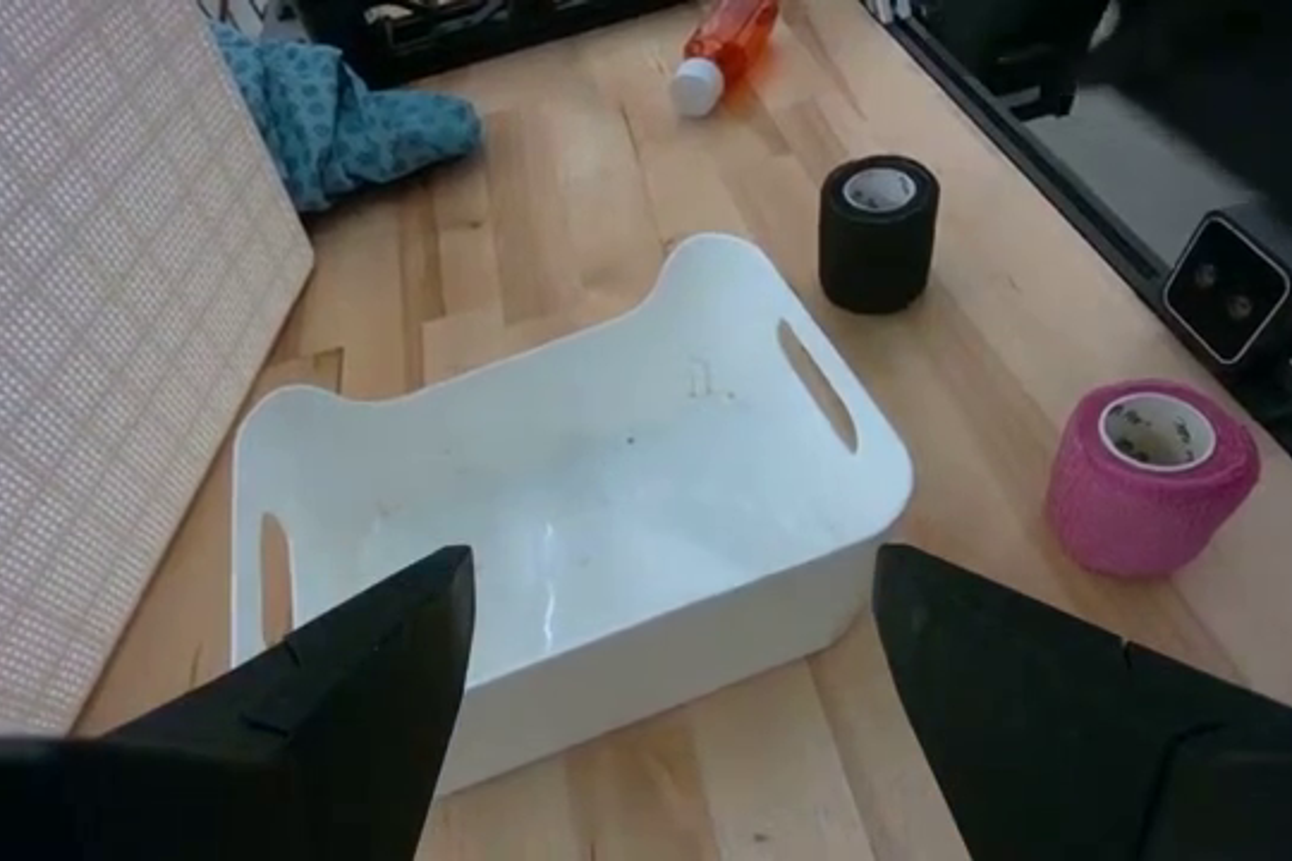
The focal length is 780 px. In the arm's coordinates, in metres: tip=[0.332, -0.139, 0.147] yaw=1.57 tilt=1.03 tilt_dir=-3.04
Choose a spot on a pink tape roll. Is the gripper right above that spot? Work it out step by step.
Pink tape roll: pixel (1144, 481)
Where the gripper would land: (738, 831)
Gap right in the picture ≈ 0.129 m
Gap up in the picture ≈ 0.076 m
Picture right, in the arm's axes = (cos(yaw), sin(yaw)) = (cos(1.57), sin(1.57)) = (0.001, 1.000)
Picture up, in the arm's axes = (-sin(yaw), cos(yaw)) = (-1.000, 0.001)
Move = gap right * picture right + gap up * picture up = 0.129 * (0.001, 1.000) + 0.076 * (-1.000, 0.001) = (-0.076, 0.129) m
Goal = tip + move = (0.332, -0.139) + (-0.076, 0.129) = (0.256, -0.010) m
Distance to move = sqrt((-0.076)^2 + 0.129^2) = 0.150 m
Lined up (within 0.02 m)? 0.150 >= 0.02, so no
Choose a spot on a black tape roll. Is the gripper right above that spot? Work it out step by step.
Black tape roll: pixel (881, 230)
Where the gripper would land: (738, 831)
Gap right in the picture ≈ 0.085 m
Gap up in the picture ≈ 0.213 m
Picture right, in the arm's axes = (cos(yaw), sin(yaw)) = (cos(1.57), sin(1.57)) = (0.001, 1.000)
Picture up, in the arm's axes = (-sin(yaw), cos(yaw)) = (-1.000, 0.001)
Move = gap right * picture right + gap up * picture up = 0.085 * (0.001, 1.000) + 0.213 * (-1.000, 0.001) = (-0.213, 0.085) m
Goal = tip + move = (0.332, -0.139) + (-0.213, 0.085) = (0.119, -0.054) m
Distance to move = sqrt((-0.213)^2 + 0.085^2) = 0.229 m
Lined up (within 0.02 m)? 0.229 >= 0.02, so no
